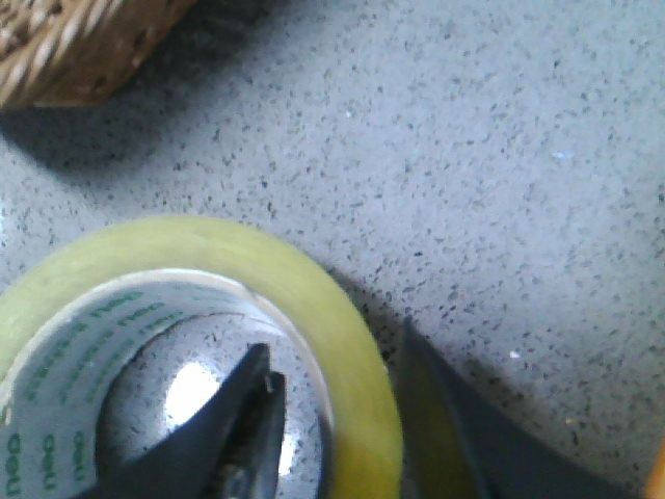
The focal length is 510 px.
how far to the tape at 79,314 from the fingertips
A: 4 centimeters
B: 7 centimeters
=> B
